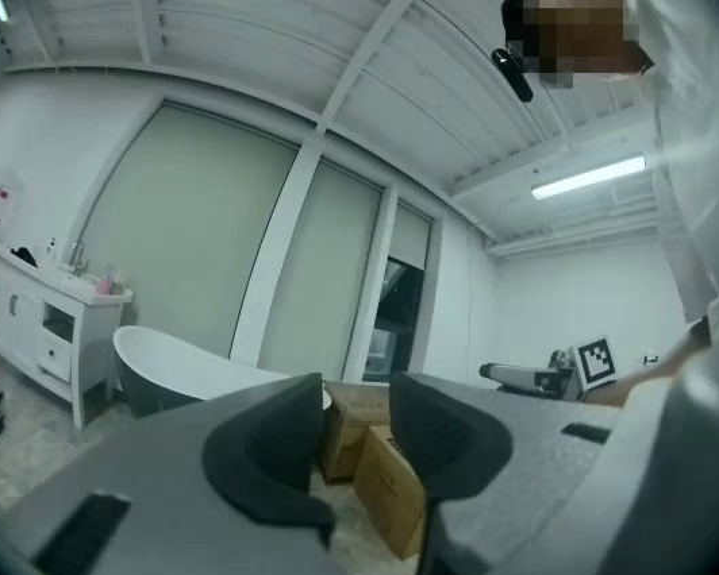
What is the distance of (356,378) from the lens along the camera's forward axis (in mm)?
1818

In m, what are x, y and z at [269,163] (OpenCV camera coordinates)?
(-0.869, -1.188, 1.682)

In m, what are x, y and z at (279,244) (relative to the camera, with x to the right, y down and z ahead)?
(-0.660, -0.347, 1.588)

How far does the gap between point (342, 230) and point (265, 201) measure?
0.796 m

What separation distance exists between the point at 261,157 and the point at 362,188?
3.724 ft

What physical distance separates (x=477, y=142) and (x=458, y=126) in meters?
0.285

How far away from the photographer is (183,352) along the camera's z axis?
3.450 ft

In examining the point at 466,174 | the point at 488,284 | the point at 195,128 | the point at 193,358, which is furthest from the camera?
the point at 488,284

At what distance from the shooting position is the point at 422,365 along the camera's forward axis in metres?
2.234

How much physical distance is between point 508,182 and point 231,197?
2.963 m

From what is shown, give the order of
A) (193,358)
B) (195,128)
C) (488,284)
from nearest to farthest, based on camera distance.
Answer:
(193,358), (195,128), (488,284)

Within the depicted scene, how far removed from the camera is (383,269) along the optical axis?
2035 millimetres

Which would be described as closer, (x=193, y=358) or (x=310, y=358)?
(x=193, y=358)

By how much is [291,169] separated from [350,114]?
832 mm

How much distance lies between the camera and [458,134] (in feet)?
5.275

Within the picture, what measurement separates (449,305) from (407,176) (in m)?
1.704

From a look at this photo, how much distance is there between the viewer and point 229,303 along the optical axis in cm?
148.5

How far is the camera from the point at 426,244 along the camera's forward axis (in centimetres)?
263.3

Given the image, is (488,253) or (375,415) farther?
(488,253)

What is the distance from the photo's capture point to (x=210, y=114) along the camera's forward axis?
4.404 ft

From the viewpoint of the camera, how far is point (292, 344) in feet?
5.658

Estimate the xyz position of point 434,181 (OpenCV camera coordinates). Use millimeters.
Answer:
(921, -1295, 2235)

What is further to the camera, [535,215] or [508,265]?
[508,265]
